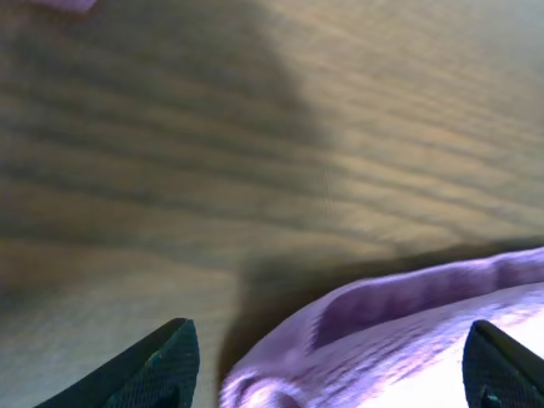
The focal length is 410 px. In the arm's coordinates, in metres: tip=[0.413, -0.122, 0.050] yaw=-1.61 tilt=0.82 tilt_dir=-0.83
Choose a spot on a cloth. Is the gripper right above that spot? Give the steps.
Cloth: pixel (358, 359)
Spot straight below the gripper: (220, 302)
Error right in the picture ≈ 0.034 m
Error up in the picture ≈ -0.017 m
Picture right, in the arm's axes = (cos(yaw), sin(yaw)) = (cos(-1.61), sin(-1.61)) = (-0.039, -0.999)
Picture up, in the arm's axes = (-sin(yaw), cos(yaw)) = (0.999, -0.039)
Move = error right × picture right + error up × picture up = 0.034 × (-0.039, -0.999) + (-0.017) × (0.999, -0.039) = (-0.018, -0.033) m
Target = tip + move = (0.413, -0.122) + (-0.018, -0.033) = (0.395, -0.155) m
Distance to move = √((-0.018)² + (-0.033)²) = 0.038 m
Lined up (within 0.02 m)? 0.038 ≥ 0.02, so no
